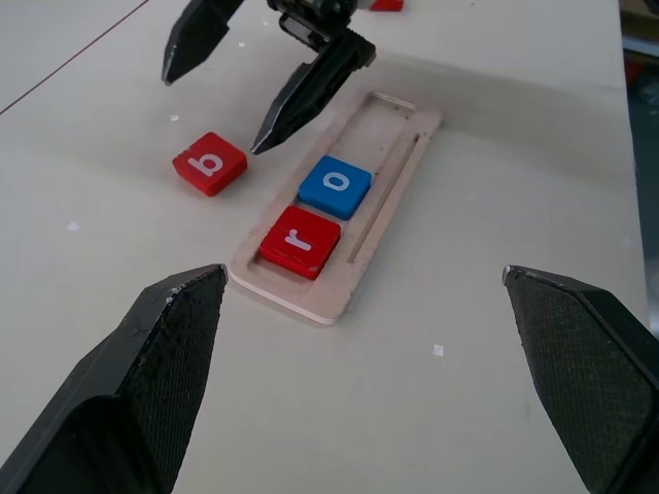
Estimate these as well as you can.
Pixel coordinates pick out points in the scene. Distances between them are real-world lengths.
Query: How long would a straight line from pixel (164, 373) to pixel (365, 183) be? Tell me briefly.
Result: 176mm
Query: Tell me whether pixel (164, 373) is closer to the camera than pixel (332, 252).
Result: Yes.
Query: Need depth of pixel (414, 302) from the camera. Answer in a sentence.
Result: It's roughly 202mm from the lens.
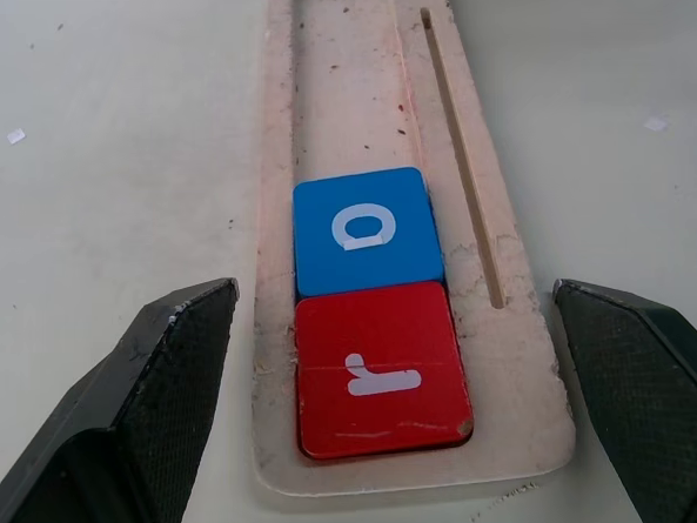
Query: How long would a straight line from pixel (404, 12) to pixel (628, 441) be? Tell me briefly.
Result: 140mm
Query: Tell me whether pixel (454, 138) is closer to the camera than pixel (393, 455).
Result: No.
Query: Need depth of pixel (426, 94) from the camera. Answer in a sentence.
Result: It's roughly 131mm from the lens.
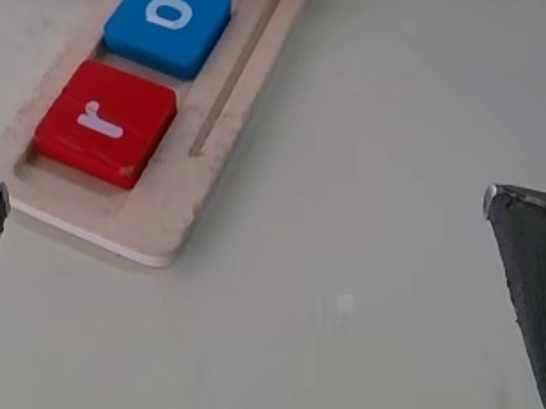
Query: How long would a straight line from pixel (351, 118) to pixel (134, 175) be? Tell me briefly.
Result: 70mm
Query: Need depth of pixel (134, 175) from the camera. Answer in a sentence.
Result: It's roughly 193mm from the lens.
